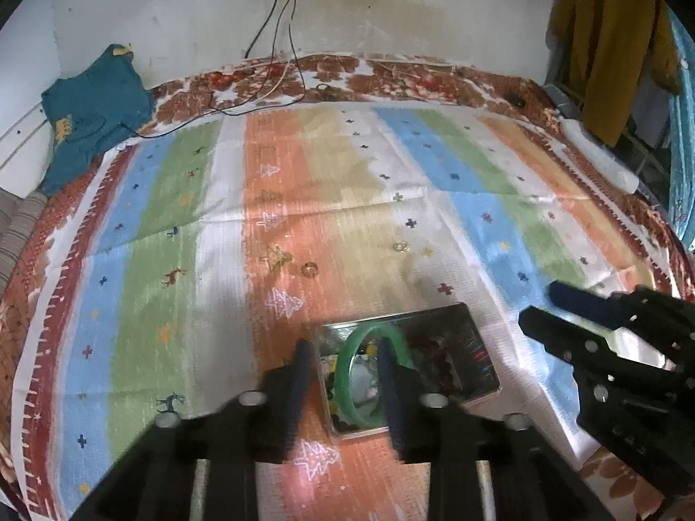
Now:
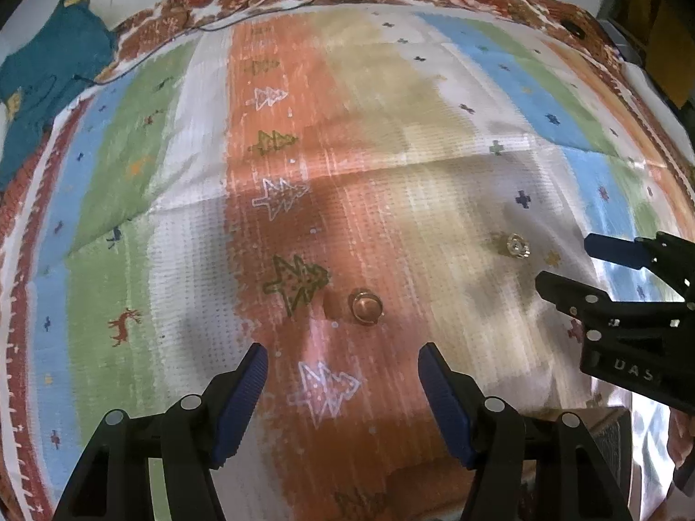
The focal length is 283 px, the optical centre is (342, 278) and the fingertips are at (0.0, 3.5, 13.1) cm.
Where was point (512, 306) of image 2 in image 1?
[394, 273]
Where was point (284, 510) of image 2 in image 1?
[252, 360]
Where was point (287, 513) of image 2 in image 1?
[253, 362]
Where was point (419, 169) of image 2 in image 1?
[346, 210]
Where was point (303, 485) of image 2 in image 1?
[265, 348]
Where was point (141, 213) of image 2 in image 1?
[192, 222]
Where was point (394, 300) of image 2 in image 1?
[325, 268]
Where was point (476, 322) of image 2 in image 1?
[369, 280]
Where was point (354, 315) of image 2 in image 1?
[303, 273]
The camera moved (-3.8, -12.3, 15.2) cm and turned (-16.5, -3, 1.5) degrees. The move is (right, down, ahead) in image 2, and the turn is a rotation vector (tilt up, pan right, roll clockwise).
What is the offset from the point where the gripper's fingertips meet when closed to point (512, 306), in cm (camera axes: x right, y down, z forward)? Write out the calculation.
Match in image 1: (394, 273)
Lens distortion: large, but it mostly cancels out here
Corrected for the turn = (394, 273) rotated by (16.5, 3, -1.5) degrees = (411, 186)
Shift in y = 186 - 306 = -120 px
Pixels from centre = 186 - 278 = -92 px
Depth = (focal length * move down - pixels from centre * move ahead) / shift = (283 * (-12.3) - (-92) * 15.2) / (-120) = (-3480.9 - (-1398.4)) / (-120) = -2082.5 / (-120) = 17.4 cm
Right of the camera ~ 12.1 cm
Down from the camera ~ 2.0 cm
From the fingertips = (right, down, depth) - fingertips = (12.1, 2.0, 17.4) - (0.0, 3.5, 13.1) = (12.1, -1.5, 4.3) cm
Between the fingers? no
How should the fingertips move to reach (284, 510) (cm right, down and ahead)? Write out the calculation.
Match in image 1: (252, 360)
Lens distortion: too large to triangulate
Depth by eye ~ 12.2 cm
Right of the camera ~ -3.4 cm
Down from the camera ~ 13.6 cm
From the fingertips = (right, down, depth) - fingertips = (-3.4, 13.6, 12.2) - (0.0, 3.5, 13.1) = (-3.4, 10.1, -0.9) cm
Between the fingers? no
